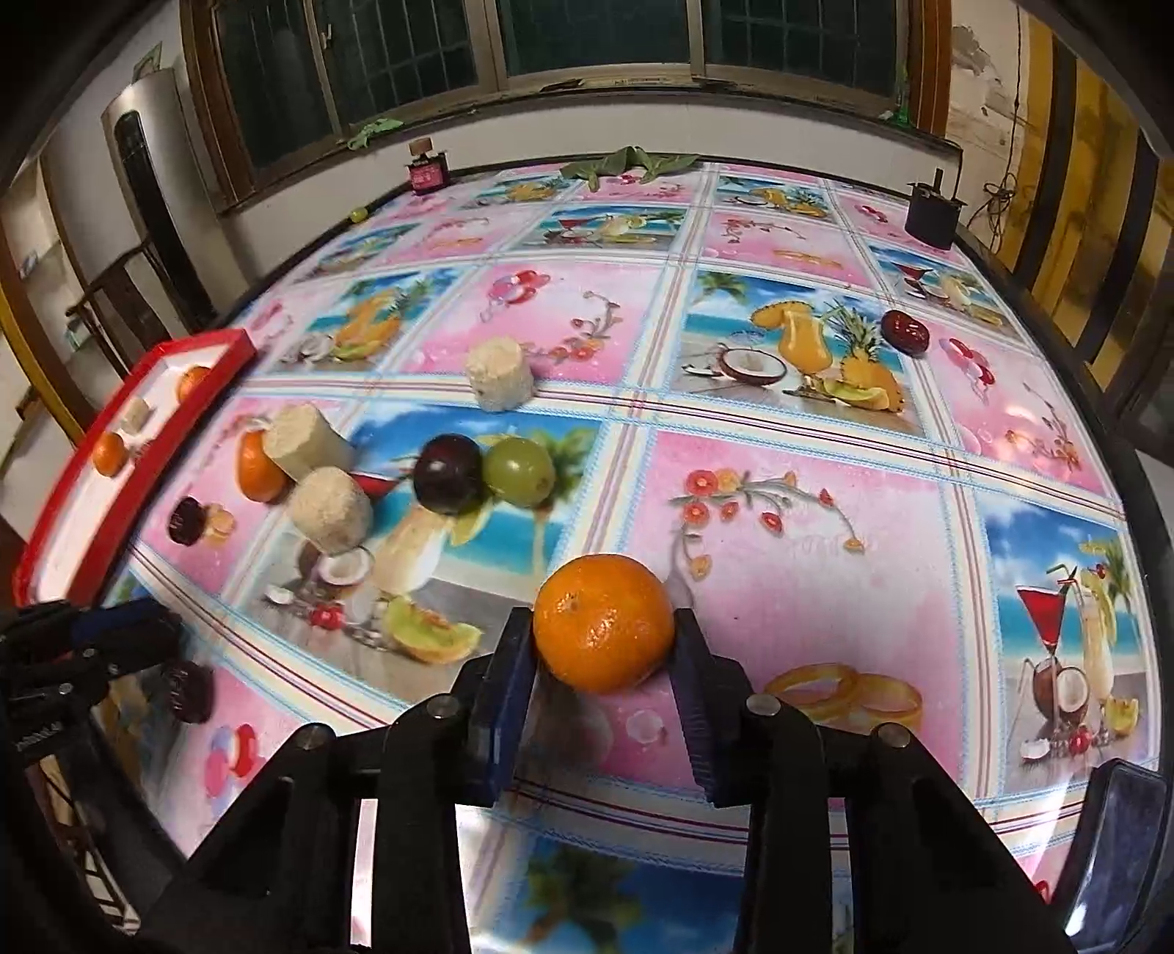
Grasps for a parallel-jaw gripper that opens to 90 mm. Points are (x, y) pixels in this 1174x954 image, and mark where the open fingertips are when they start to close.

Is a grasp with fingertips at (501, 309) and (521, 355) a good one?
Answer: No

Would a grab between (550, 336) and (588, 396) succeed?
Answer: No

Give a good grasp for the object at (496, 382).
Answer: [[451, 402], [555, 369]]

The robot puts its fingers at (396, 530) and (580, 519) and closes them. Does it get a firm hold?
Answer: No

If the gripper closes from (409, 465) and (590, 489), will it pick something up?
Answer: Yes

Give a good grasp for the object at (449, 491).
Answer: [[405, 490], [577, 470]]

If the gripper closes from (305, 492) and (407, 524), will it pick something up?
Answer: No

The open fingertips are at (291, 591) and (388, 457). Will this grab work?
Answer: Yes

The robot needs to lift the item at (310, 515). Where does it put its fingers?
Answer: [[298, 566], [385, 478]]

